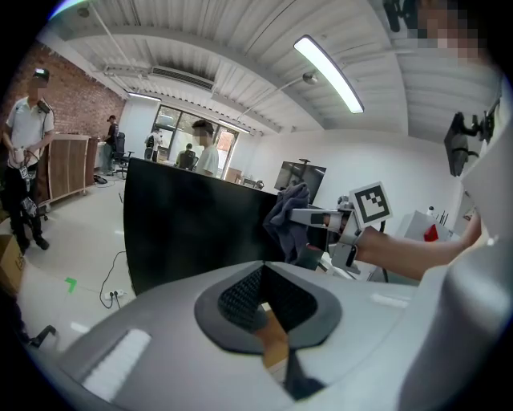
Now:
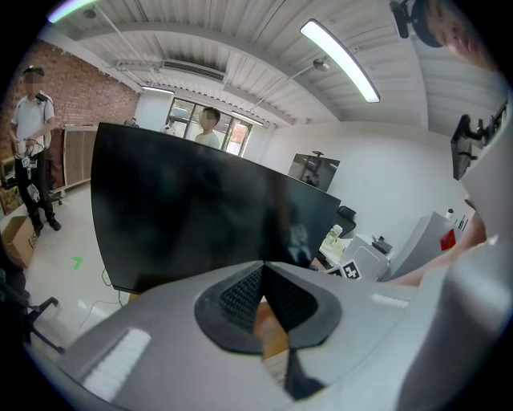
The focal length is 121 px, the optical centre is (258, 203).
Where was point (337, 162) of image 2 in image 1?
[324, 169]
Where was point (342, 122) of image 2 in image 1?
[326, 130]
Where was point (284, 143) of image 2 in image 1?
[270, 150]
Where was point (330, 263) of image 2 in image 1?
[325, 266]
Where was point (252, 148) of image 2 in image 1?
[239, 155]
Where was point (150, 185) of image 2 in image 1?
[193, 225]
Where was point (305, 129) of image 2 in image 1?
[291, 137]
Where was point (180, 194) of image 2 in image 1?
[222, 229]
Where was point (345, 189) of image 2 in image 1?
[332, 193]
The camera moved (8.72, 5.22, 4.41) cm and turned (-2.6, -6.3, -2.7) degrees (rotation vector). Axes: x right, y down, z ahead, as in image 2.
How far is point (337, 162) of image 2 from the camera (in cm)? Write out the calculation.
Match in image 1: (324, 169)
Lens distortion: too large to triangulate
Estimated depth ≈ 168.0 cm
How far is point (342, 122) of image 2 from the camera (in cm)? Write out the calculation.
Match in image 1: (326, 130)
Lens distortion: too large to triangulate
Estimated depth ≈ 205.9 cm
